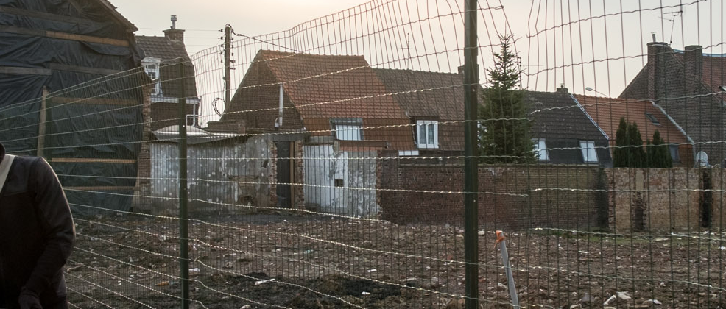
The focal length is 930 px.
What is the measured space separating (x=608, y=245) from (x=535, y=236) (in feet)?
1.29

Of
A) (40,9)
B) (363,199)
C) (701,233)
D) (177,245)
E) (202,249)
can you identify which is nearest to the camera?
(701,233)

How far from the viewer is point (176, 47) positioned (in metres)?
47.8

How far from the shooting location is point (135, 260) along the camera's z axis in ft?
22.6

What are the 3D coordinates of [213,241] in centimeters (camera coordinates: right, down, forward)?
(-83, 49, 530)

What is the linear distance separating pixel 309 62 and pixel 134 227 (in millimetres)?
2572

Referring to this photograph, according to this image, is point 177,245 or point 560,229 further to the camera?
point 177,245

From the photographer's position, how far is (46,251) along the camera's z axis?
4012mm

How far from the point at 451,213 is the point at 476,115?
2.05 feet

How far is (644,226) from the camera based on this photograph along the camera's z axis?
114 inches

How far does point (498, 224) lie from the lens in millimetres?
3363

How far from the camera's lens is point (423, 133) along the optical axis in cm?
374

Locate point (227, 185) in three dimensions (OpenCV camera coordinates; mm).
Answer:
(-729, 172, 5123)

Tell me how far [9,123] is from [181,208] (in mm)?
5170

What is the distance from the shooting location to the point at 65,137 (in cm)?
816

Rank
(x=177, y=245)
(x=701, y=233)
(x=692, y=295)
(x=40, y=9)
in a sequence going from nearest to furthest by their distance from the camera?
(x=701, y=233), (x=177, y=245), (x=692, y=295), (x=40, y=9)

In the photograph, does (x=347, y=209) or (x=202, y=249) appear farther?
(x=202, y=249)

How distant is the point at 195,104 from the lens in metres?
5.69

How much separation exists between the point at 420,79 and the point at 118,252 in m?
4.37

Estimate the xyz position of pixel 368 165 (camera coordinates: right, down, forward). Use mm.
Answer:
(26, 49, 3970)

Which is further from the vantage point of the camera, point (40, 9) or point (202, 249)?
point (40, 9)

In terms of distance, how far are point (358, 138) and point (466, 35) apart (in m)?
0.87

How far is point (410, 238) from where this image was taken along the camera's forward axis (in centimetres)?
384
